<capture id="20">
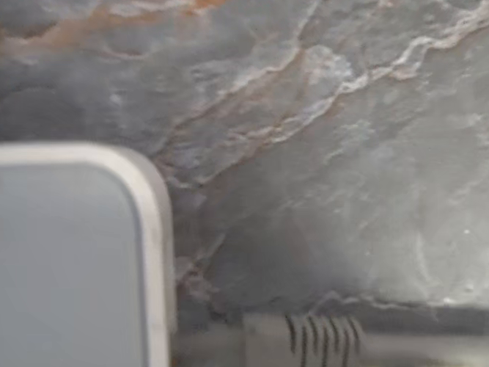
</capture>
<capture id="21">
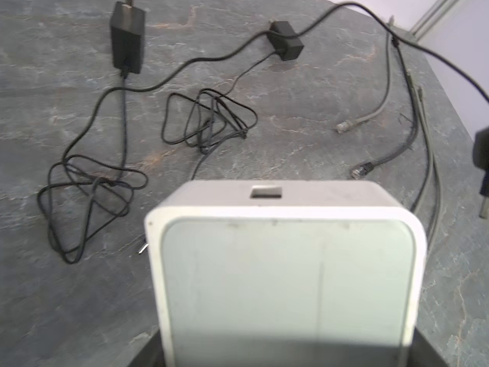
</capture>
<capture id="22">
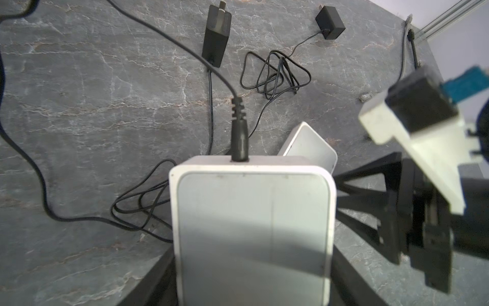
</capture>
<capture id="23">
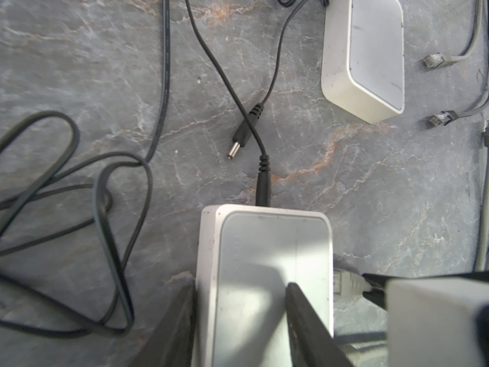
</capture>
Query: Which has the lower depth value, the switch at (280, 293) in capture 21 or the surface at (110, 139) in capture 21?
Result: switch at (280, 293) in capture 21
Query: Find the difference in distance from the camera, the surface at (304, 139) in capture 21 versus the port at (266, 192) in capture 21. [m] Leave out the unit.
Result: 0.274
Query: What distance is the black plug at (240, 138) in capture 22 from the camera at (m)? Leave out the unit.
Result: 0.078
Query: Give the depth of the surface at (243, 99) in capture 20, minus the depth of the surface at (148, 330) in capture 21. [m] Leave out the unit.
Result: -0.110
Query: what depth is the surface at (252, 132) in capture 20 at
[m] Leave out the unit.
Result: 0.101
